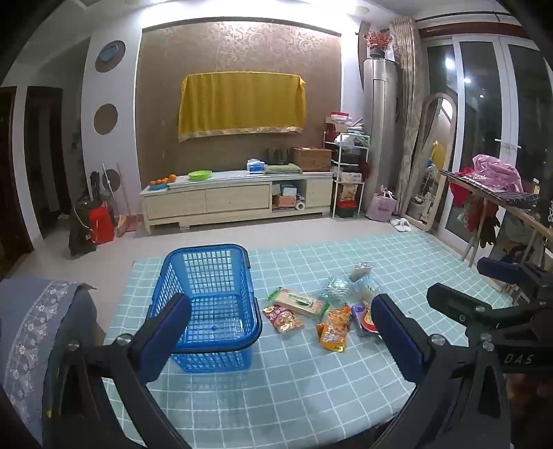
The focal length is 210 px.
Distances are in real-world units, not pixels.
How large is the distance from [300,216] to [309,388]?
62.38 inches

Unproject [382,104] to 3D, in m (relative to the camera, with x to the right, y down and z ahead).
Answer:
(0.919, -1.153, 1.434)

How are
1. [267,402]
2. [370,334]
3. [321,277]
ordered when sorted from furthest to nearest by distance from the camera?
[321,277]
[370,334]
[267,402]

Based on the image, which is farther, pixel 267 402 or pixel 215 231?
pixel 215 231

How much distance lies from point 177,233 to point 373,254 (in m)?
1.425

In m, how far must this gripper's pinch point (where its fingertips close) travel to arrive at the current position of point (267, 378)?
0.250

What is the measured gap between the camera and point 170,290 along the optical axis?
36.2 centimetres

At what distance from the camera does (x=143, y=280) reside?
0.486 meters

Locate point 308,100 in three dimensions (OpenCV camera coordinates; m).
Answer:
(0.277, -1.215, 1.610)

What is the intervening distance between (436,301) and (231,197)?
1.572m

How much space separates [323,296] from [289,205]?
1312 mm

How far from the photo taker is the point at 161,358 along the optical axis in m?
0.071

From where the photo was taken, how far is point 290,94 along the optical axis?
1.530 meters

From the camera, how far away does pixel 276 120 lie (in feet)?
5.272

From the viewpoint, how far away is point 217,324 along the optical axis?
1.260 ft

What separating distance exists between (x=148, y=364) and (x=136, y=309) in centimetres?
45.5

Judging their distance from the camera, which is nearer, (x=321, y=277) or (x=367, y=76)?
(x=321, y=277)

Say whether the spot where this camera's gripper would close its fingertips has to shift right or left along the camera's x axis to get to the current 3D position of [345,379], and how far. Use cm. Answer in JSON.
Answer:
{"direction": "right", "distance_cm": 11.0}

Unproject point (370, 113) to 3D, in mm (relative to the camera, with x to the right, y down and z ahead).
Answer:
(849, -1121, 1568)

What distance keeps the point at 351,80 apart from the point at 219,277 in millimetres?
2146

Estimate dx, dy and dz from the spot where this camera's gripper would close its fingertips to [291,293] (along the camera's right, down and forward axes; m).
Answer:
(0.030, 0.091, 0.316)

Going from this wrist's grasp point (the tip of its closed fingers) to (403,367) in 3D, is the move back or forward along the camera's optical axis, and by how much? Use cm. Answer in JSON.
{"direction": "back", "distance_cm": 6.6}

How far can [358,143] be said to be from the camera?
5.259 feet

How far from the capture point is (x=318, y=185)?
5.492ft

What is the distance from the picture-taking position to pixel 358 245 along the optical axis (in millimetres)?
664

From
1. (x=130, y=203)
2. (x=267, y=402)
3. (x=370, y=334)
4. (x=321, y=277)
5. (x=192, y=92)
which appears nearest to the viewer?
(x=267, y=402)
